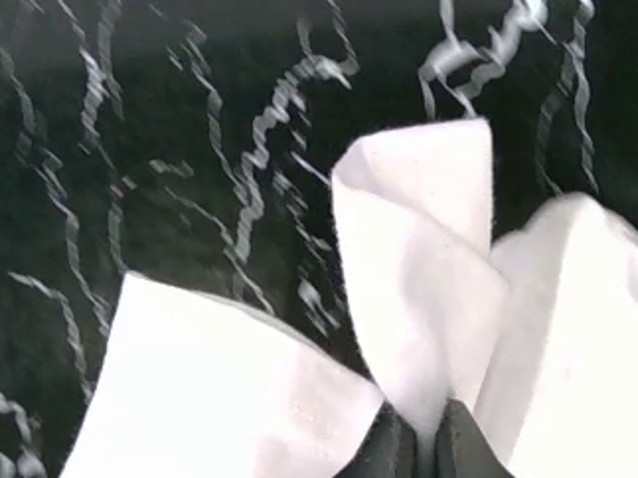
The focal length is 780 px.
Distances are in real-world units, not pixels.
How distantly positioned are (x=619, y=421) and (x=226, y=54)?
7.52 inches

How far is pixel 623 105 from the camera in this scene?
0.27m

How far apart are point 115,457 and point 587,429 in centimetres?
16.7

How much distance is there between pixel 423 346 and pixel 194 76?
0.577ft

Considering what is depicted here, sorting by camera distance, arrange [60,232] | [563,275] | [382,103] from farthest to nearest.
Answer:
[60,232], [382,103], [563,275]

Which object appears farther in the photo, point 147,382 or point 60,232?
point 60,232

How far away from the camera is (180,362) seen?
28.2cm

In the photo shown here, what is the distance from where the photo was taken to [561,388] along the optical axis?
0.844ft

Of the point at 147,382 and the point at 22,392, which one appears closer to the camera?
the point at 147,382

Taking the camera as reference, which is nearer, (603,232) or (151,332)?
(603,232)

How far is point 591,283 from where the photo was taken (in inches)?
10.13

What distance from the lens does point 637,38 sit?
0.26 metres

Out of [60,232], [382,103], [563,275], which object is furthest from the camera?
[60,232]

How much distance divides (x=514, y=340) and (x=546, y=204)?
51 millimetres

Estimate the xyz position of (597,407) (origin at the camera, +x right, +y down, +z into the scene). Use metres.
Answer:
(0.097, 0.059, 0.257)

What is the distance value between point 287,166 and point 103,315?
0.09 m

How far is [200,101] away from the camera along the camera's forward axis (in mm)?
292

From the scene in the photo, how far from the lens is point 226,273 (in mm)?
294

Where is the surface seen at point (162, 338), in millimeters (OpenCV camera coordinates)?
(-55, 36, 287)

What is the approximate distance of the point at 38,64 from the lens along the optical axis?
30.2 centimetres

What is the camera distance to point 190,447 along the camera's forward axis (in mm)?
272

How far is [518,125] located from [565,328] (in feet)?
0.24

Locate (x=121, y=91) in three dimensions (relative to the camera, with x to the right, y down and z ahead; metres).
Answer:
(-0.070, -0.052, 0.297)
